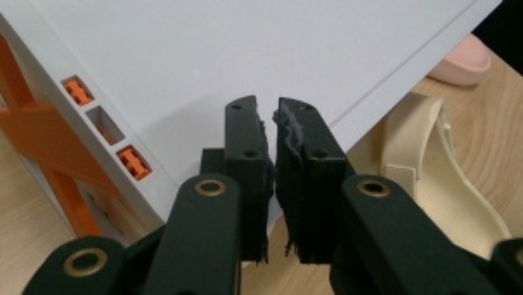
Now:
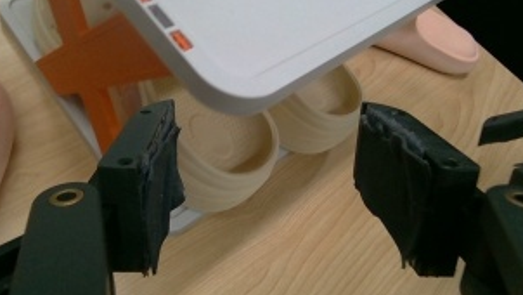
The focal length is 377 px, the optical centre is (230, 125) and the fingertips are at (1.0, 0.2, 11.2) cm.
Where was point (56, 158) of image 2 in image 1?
[19, 229]
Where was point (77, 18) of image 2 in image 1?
[18, 90]
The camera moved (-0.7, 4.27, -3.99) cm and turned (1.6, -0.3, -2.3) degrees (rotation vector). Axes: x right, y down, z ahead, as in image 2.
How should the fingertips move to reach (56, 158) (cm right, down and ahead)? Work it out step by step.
In image 1: (19, 229)
Lens distortion: small
With the camera's turn undone = (19, 229) rotated by (-1.6, 0.3, 2.3) degrees = (16, 232)
Parallax in y = 232 - 158 = 74 px
Pixels from centre = 232 - 125 = 107 px
Depth = (focal length * move down - pixels from centre * move ahead) / parallax = (377 * 4.27 - 107 * (-3.99)) / 74 = (1609.79 - (-426.93)) / 74 = 2036.72 / 74 = 27.5 cm
Right of the camera = (x - centre x) * depth / focal length = (56 - 230) * 27.5 / 377 = -12.7 cm
Down from the camera = (y - centre y) * depth / focal length = (158 - 125) * 27.5 / 377 = 2.4 cm
From the fingertips = (right, down, depth) - fingertips = (-12.7, 2.4, 27.5) - (1.0, 0.2, 11.2) = (-13.7, 2.2, 16.3) cm
Between the fingers? no
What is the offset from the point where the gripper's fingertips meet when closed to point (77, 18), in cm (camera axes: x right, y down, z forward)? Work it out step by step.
In image 1: (18, 90)
Lens distortion: small
With the camera's turn undone = (18, 90) rotated by (-1.6, 0.3, 2.3) degrees = (22, 92)
Parallax in y = 92 - 18 = 74 px
Pixels from centre = 92 - 125 = -33 px
Depth = (focal length * move down - pixels from centre * move ahead) / parallax = (377 * 4.27 - (-33) * (-3.99)) / 74 = (1609.79 - 131.67) / 74 = 1478.12 / 74 = 20.0 cm
Right of the camera = (x - centre x) * depth / focal length = (77 - 230) * 20.0 / 377 = -8.1 cm
Down from the camera = (y - centre y) * depth / focal length = (18 - 125) * 20.0 / 377 = -5.7 cm
From the fingertips = (right, down, depth) - fingertips = (-8.1, -5.7, 20.0) - (1.0, 0.2, 11.2) = (-9.1, -5.9, 8.8) cm
Between the fingers? no
